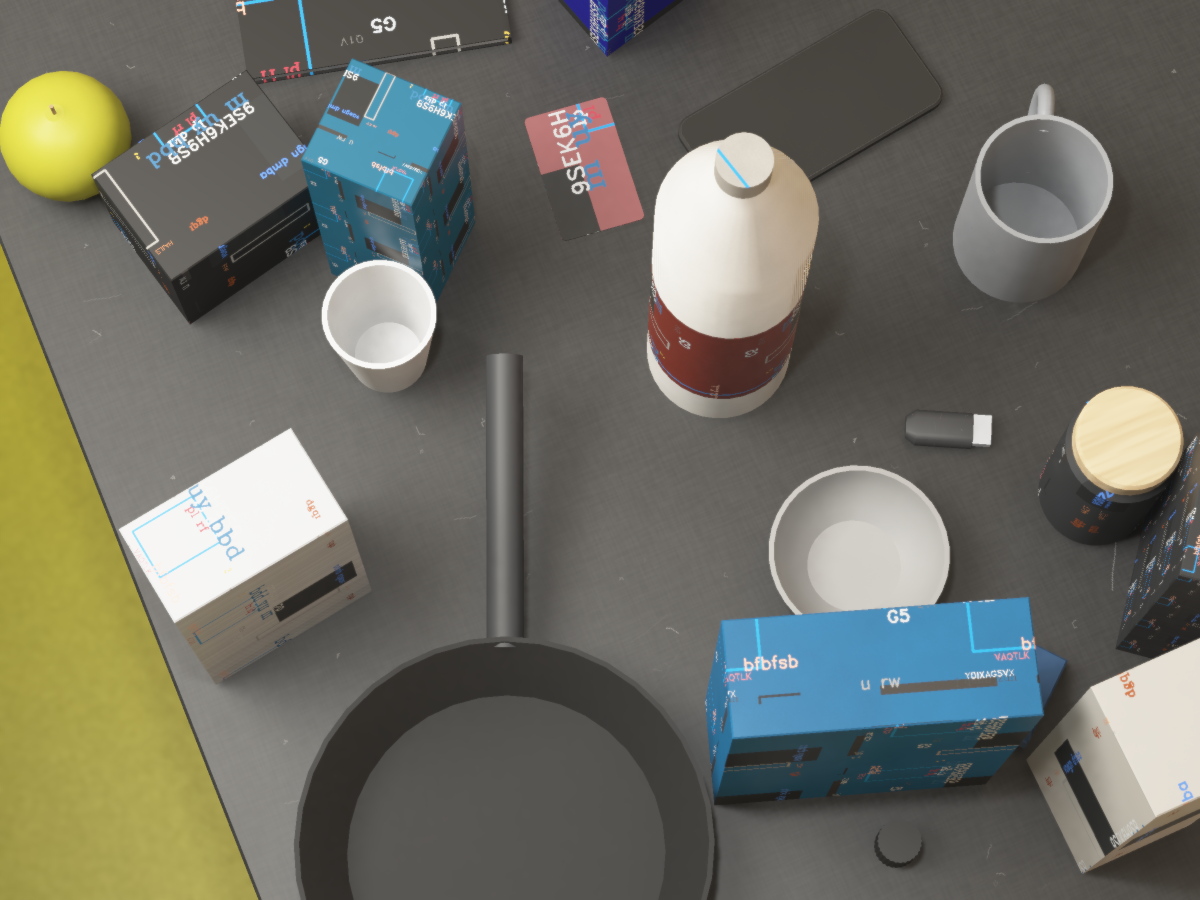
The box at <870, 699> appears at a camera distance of 142 centimeters.
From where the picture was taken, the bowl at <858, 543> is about 167 centimeters away.
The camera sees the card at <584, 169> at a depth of 174 centimeters.
